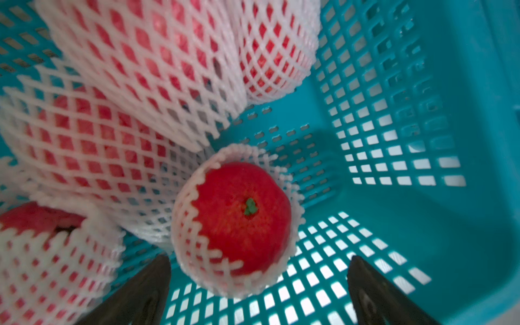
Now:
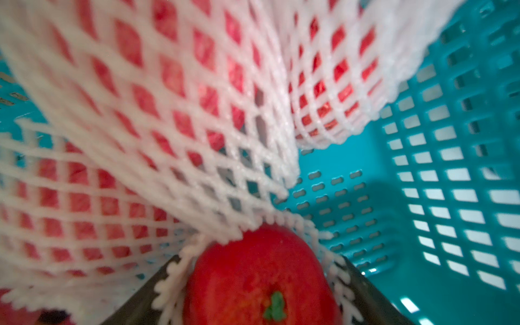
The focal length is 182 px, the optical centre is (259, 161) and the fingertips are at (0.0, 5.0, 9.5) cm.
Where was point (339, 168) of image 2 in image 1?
[292, 122]
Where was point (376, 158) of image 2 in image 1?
[318, 113]
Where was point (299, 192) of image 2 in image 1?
[263, 143]
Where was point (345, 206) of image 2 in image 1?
[298, 152]
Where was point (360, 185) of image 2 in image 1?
[308, 135]
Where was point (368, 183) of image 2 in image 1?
[314, 133]
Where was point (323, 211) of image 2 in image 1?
[282, 157]
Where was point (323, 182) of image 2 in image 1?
[280, 134]
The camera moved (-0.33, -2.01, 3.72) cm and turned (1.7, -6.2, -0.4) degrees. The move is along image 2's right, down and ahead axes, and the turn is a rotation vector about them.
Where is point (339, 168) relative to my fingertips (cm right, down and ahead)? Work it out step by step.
Match in image 1: (292, 122)
Lens distortion: small, but non-square pixels can throw off triangulation
Depth ~ 13.9 cm
Right of the camera = (x - centre x) * depth / focal length = (339 - 259) * 13.9 / 182 = 6.1 cm
Down from the camera = (y - centre y) * depth / focal length = (168 - 161) * 13.9 / 182 = 0.5 cm
Offset = (right, down, depth) - fingertips = (6.1, 0.5, 13.9) - (0.0, 5.0, 9.5) = (6.1, -4.5, 4.4) cm
Would the fingertips close on that exact spot? no
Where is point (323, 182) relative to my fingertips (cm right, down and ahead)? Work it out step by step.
Match in image 1: (280, 134)
Lens distortion: small, but non-square pixels can throw off triangulation
Depth ~ 13.9 cm
Right of the camera = (x - centre x) * depth / focal length = (323 - 259) * 13.9 / 182 = 4.9 cm
Down from the camera = (y - centre y) * depth / focal length = (182 - 161) * 13.9 / 182 = 1.6 cm
Offset = (right, down, depth) - fingertips = (4.9, 1.6, 13.9) - (0.0, 5.0, 9.5) = (4.9, -3.4, 4.4) cm
Would the fingertips close on that exact spot? no
